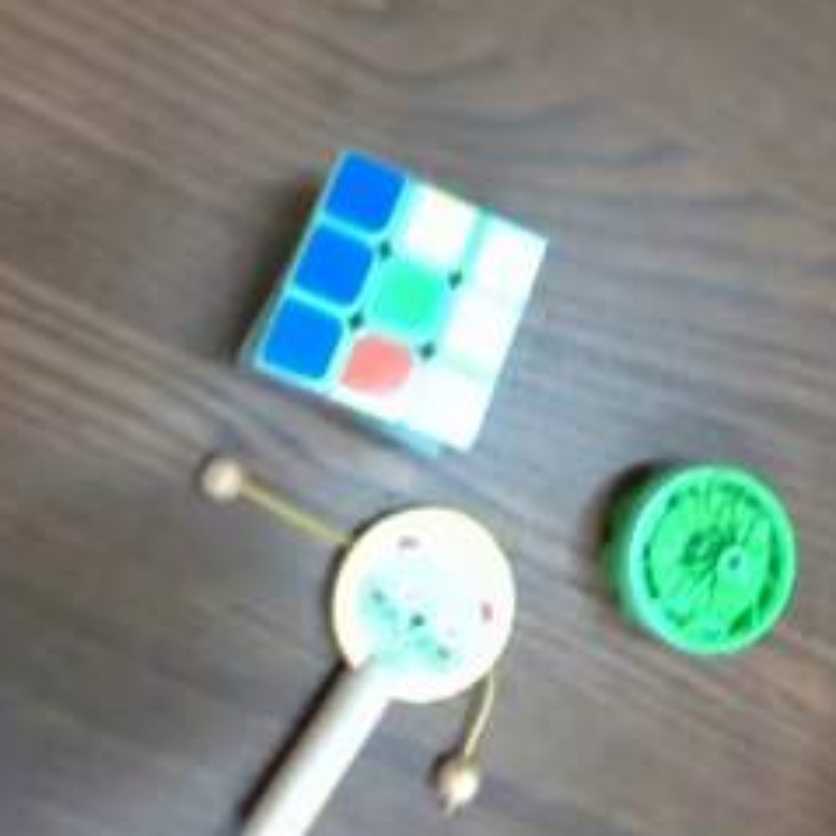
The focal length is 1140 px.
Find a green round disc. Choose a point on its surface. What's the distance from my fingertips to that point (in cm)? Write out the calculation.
Where the fingertips would meet: at (460, 681), depth ~ 9.5 cm
Green round disc: at (701, 554), depth ~ 31.8 cm
Forward = object depth - fingertip depth = 31.8 - 9.5 = 22.3 cm
Right of the fingertips ~ 6.5 cm
Down from the fingertips ~ 4.3 cm
Total distance = sqrt(forward**2 + right**2 + down**2) = sqrt(22.3**2 + 6.5**2 + 4.3**2) = 23.6 cm
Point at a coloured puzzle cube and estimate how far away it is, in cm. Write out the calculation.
Pixel: (400, 299)
Edges: (293, 253), (505, 354)
Apparent size = sqrt((505 - 293)**2 + (354 - 253)**2) = 235 px
Actual size ~ 5.6 cm
Distance from the camera = focal length * actual size / apparent size = 1140 * 5.6 / 235 = 27.2 cm
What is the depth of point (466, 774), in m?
0.31
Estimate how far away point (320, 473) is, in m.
0.32
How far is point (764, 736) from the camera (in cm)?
34.0
